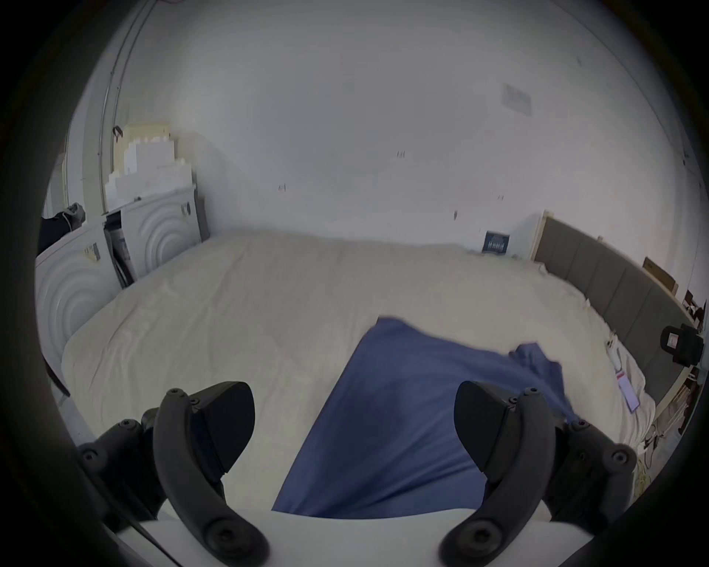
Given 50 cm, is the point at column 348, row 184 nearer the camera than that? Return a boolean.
false

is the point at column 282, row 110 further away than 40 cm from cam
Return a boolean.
true

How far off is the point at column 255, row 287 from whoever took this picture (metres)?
0.611 m

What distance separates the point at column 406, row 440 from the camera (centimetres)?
26.3 cm

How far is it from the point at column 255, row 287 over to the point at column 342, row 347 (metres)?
0.359 m

